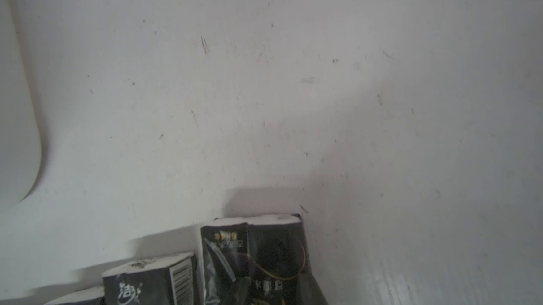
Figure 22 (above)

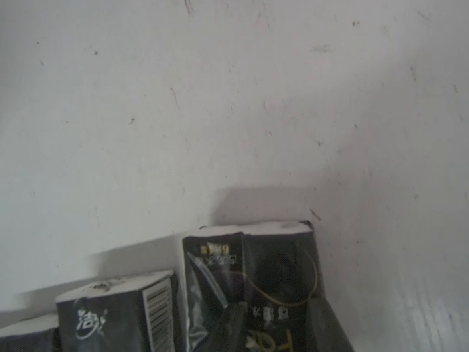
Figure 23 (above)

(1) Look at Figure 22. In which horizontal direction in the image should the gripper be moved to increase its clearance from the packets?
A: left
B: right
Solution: B: right
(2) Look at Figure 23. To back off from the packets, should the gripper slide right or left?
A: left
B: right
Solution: B: right
